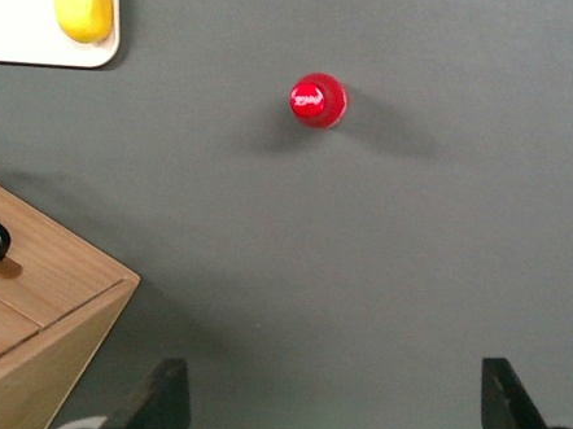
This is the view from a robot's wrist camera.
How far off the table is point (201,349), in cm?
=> 0.0 cm.
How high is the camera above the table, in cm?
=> 58.7 cm.
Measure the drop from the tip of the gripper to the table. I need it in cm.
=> 44.5 cm.
